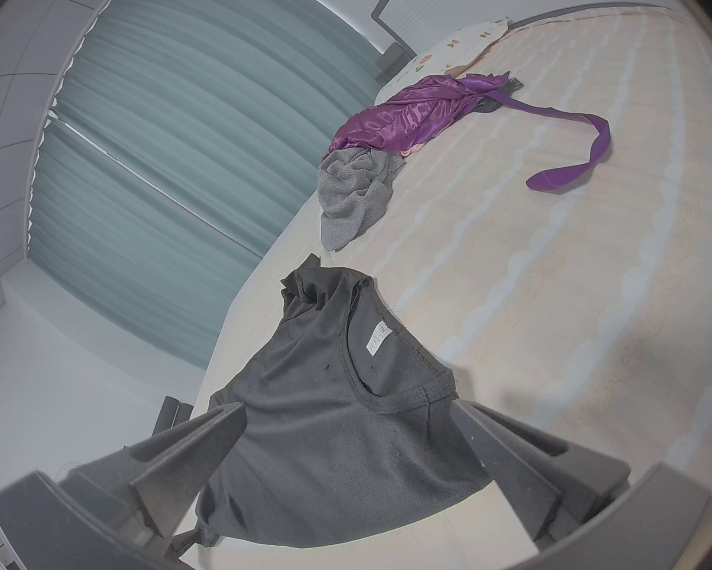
> Between the surface at (277, 244) and the surface at (199, 291), what's the distance? Roughly is fine. Don't use digits.
one hundred ten centimetres
> For my depth test, please say which of the surface at (232, 207) and the surface at (199, 291) is the farther object.
the surface at (199, 291)
> From the camera's point of view, how much farther is the surface at (254, 400) than the surface at (215, 432)? Roughly is fine. Don't use digits.
twenty-seven centimetres
> Which is farther from the spot the photo was taken from, the surface at (156, 160) or the surface at (222, 478)?
the surface at (156, 160)
> Could you estimate how far the surface at (277, 244) is from the camera? Roughly is fine. Don't use digits.
one hundred nineteen centimetres
> Kindly provide the distance between the surface at (215, 432) and the surface at (232, 207). Roughly is fine. Don't use digits.
one hundred seventy-three centimetres
